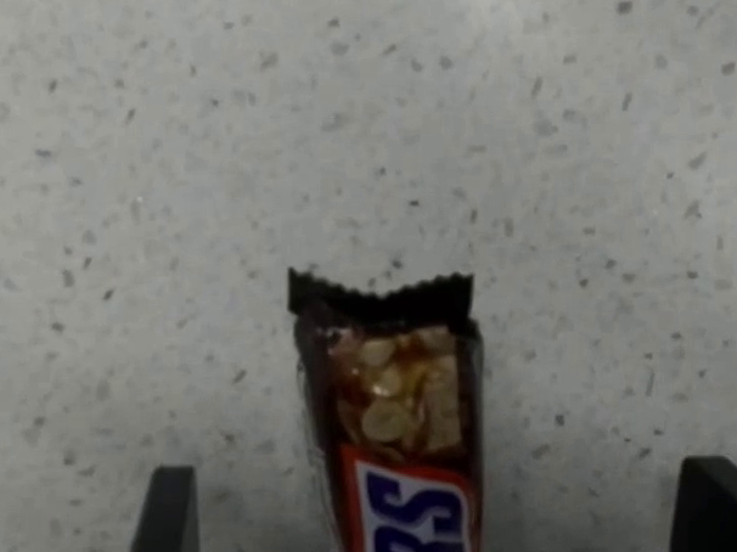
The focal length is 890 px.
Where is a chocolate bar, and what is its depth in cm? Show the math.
Position in the image: (387, 343)
Endpoints: (324, 488), (479, 468)
Apparent size = √((479 - 324)² + (488 - 468)²) = 156 px
True size ≈ 2.8 cm
Distance = focal length × true size / apparent size = 890 × 2.8 / 156 = 16.0 cm
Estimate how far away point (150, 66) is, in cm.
16.3
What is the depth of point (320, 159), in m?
0.167
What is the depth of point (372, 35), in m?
0.161
